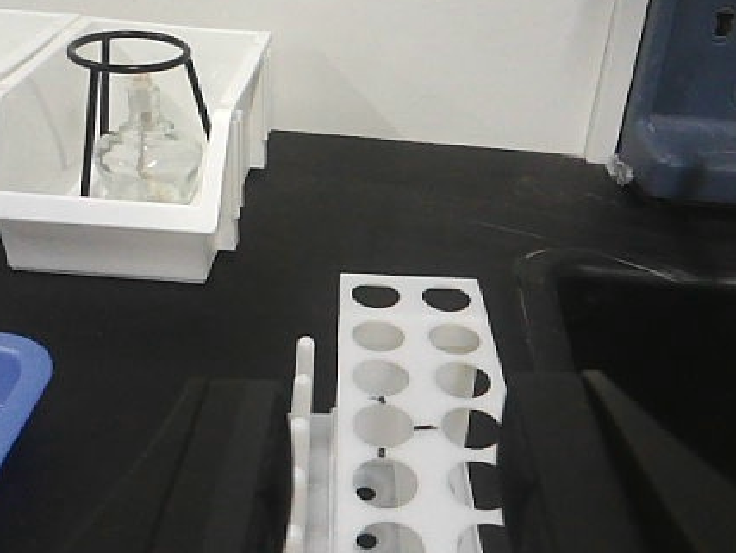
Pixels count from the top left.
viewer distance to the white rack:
33 cm.
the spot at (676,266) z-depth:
63 cm.
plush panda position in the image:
No plush panda in view.
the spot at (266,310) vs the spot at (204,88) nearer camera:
The spot at (266,310).
